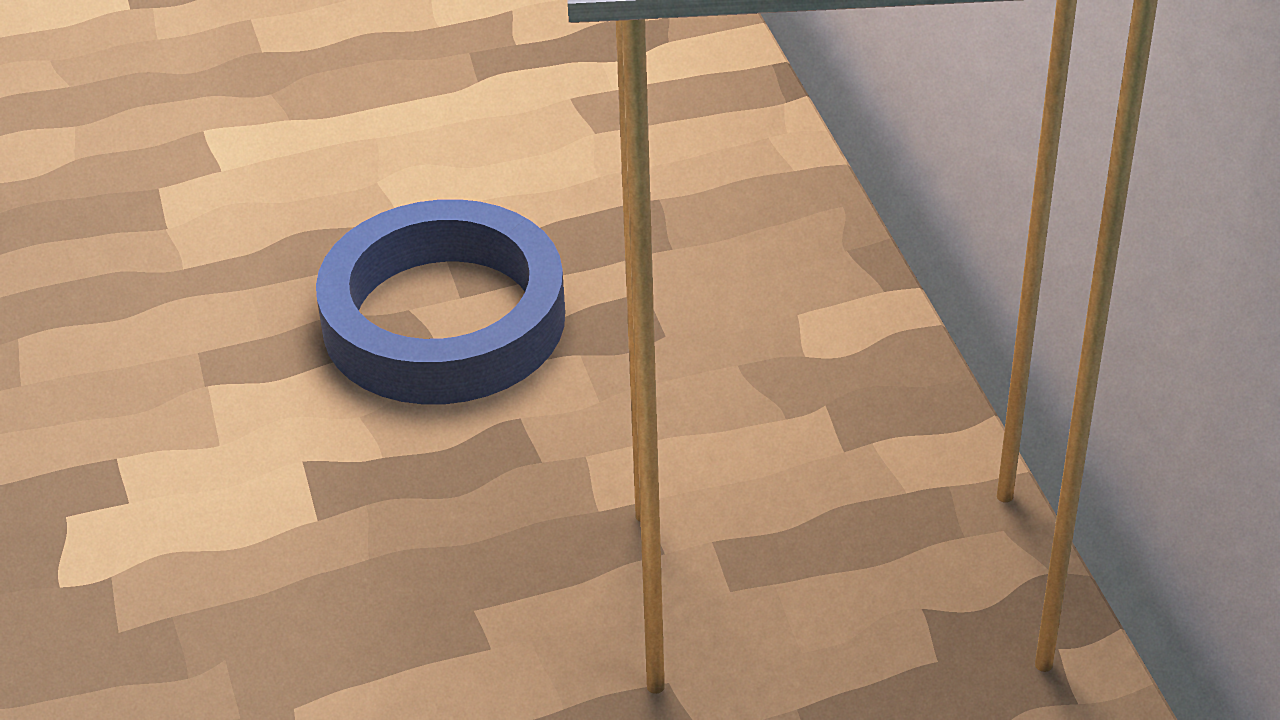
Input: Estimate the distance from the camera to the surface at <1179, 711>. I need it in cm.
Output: 86
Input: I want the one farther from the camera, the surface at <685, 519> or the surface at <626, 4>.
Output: surface at <685, 519>
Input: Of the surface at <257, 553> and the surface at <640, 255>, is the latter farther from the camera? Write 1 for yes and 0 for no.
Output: 0
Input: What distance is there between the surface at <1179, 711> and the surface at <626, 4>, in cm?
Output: 41
